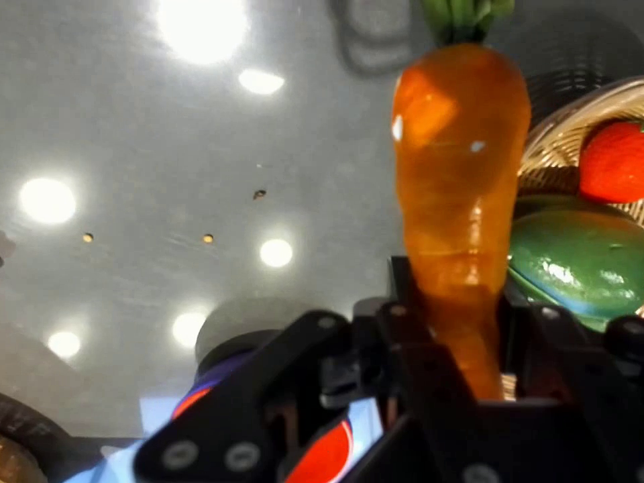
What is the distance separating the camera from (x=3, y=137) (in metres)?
0.307

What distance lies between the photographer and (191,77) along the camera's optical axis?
0.938 feet

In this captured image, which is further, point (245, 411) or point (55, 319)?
point (55, 319)

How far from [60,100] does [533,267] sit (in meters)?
0.282

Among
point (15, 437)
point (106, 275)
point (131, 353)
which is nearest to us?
point (106, 275)

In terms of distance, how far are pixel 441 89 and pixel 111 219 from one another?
26.6cm

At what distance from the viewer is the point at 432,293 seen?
0.144 metres

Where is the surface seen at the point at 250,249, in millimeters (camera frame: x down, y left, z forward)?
(6, 49, 349)

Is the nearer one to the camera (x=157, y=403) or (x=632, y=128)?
(x=632, y=128)

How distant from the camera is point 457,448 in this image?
0.238 ft

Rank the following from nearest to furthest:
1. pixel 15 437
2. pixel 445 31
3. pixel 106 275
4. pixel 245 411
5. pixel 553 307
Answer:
pixel 245 411 < pixel 553 307 < pixel 445 31 < pixel 106 275 < pixel 15 437

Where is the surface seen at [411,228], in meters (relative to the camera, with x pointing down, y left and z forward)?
(-0.004, -0.028, 0.149)

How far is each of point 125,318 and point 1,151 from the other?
140mm

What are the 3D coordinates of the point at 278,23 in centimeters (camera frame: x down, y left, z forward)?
(-11.8, 2.3, 26.9)

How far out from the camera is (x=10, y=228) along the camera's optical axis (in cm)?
34.1

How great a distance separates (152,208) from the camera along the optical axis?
0.332 meters

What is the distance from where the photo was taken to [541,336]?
4.48 inches

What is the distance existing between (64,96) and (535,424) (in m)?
0.300

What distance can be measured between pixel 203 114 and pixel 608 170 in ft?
0.764

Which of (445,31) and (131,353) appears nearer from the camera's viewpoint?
(445,31)

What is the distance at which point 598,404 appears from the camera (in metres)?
0.084

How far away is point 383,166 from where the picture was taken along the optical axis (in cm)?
31.2

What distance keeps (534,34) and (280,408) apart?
0.260m
